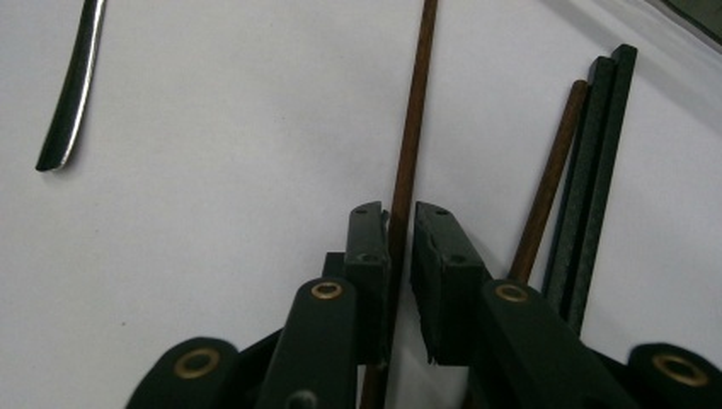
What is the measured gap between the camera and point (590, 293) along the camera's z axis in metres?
0.108

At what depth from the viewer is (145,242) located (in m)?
0.111

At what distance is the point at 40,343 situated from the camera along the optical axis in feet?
0.336

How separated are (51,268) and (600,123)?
179 mm

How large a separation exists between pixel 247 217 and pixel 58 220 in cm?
5.8

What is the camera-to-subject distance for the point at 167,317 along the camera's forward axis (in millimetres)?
105

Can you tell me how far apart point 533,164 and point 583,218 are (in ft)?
0.074

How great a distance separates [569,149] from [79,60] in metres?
0.173

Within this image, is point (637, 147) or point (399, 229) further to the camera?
point (637, 147)

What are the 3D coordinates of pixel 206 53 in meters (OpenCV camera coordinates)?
(-0.055, -0.054, 0.131)

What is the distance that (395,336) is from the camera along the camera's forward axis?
103 mm

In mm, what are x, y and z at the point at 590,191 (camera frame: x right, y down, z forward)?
(73, -4, 117)

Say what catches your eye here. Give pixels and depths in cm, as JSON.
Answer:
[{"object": "brown chopstick", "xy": [412, 128], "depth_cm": 12.2}]

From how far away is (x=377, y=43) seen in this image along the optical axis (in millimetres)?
133

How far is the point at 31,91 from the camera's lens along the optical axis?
12.6cm

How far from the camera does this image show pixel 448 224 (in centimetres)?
8.3

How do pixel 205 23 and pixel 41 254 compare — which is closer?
pixel 41 254
